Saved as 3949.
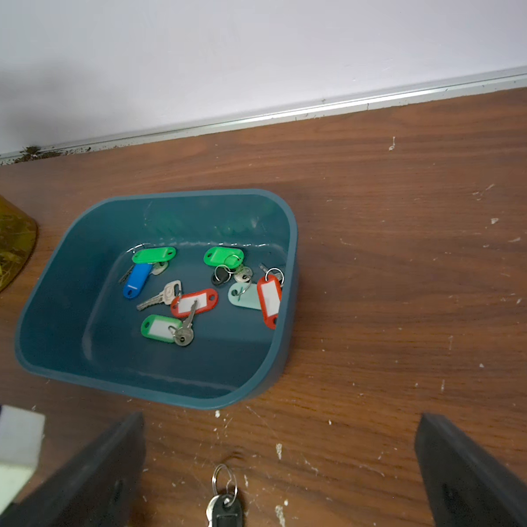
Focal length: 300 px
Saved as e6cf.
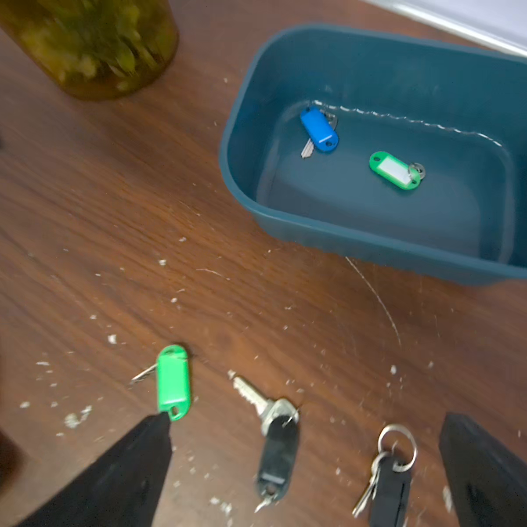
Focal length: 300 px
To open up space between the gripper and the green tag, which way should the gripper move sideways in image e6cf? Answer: right
